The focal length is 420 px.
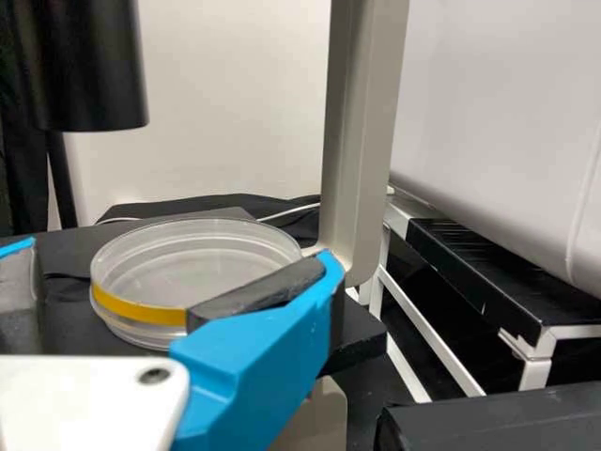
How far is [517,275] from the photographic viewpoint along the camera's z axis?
25.1 cm

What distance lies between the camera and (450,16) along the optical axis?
289 mm

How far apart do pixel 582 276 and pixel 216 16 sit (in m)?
0.580

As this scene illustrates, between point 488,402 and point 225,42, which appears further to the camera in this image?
point 225,42

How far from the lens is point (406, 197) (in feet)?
1.257

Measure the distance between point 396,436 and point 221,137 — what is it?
23.10 inches

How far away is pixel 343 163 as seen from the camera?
222 mm

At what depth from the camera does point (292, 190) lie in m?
0.732

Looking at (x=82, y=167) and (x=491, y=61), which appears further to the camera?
(x=82, y=167)

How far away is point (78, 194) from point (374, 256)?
22.74 inches

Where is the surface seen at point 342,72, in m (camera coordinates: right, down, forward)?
(0.022, -0.074, 0.210)

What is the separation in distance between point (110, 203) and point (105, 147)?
89mm

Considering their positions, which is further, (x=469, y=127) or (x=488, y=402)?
(x=469, y=127)

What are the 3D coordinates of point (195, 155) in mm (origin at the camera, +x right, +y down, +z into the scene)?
(-162, -106, 674)

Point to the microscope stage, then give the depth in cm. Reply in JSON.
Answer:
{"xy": [362, 336], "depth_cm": 16.4}

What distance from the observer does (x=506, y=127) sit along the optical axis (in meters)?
0.239

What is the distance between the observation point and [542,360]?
0.683 ft

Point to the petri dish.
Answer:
(170, 236)

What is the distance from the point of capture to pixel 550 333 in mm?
204
